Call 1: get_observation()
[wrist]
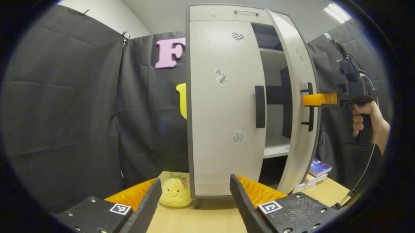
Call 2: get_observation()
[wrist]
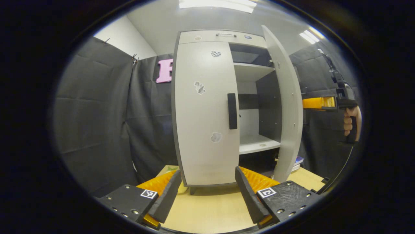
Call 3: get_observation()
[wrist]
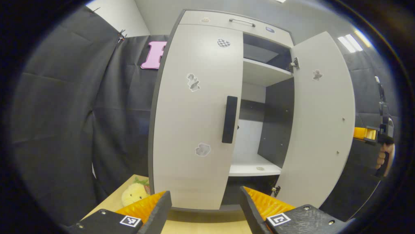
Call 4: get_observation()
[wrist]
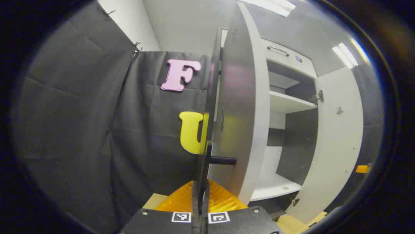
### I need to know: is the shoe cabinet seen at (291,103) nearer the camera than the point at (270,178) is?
Yes.

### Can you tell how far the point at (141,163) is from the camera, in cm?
29.6

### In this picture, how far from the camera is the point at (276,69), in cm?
18.0

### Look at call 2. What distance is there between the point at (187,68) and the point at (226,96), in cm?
22.5

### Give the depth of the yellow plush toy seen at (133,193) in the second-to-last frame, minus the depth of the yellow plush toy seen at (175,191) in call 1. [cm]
-8.6

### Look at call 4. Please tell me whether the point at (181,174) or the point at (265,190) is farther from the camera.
point at (181,174)

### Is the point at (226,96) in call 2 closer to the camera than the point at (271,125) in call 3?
Yes.

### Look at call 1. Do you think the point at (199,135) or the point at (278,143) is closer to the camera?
point at (199,135)

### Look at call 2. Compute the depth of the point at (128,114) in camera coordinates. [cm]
83.3

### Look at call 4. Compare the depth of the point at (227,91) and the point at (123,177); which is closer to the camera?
point at (227,91)

